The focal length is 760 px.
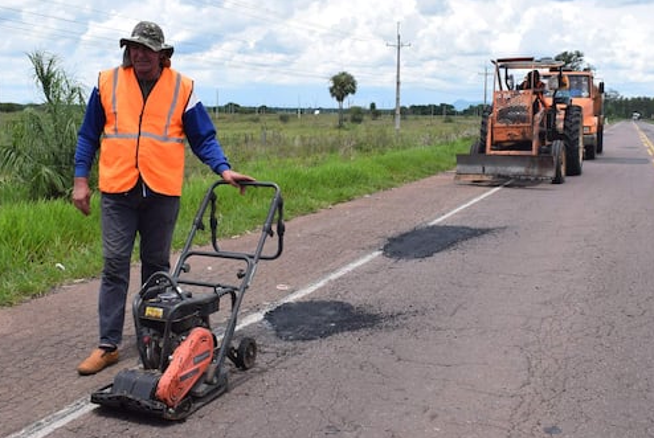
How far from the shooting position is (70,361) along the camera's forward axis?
4.83 m

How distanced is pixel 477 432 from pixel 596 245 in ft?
18.6

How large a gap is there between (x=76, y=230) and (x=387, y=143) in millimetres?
19221

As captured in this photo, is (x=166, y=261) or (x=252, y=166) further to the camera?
(x=252, y=166)

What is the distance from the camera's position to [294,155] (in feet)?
70.8

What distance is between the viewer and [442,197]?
13.8 metres

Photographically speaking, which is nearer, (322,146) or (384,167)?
(384,167)

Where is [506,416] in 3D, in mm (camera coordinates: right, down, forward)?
(957, 1051, 4074)

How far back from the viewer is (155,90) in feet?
14.6

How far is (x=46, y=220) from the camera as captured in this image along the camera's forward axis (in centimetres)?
816

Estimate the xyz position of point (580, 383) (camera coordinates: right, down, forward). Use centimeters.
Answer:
(152, 98, 456)

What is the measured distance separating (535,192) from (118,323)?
11223 mm

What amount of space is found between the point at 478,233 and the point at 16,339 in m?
6.15

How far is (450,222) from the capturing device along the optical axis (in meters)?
10.7

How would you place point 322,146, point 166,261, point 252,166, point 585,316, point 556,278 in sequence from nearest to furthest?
point 166,261 → point 585,316 → point 556,278 → point 252,166 → point 322,146

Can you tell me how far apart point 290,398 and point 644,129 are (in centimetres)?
7846

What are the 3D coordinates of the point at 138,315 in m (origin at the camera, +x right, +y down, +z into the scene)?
(-0.99, 0.51, 4.00)

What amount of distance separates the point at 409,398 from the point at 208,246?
15.7ft

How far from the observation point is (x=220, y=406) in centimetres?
414

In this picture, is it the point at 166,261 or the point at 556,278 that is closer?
the point at 166,261

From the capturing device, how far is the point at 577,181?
54.9 feet

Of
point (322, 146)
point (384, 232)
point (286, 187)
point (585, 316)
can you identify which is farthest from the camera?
point (322, 146)

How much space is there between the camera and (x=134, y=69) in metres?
4.46
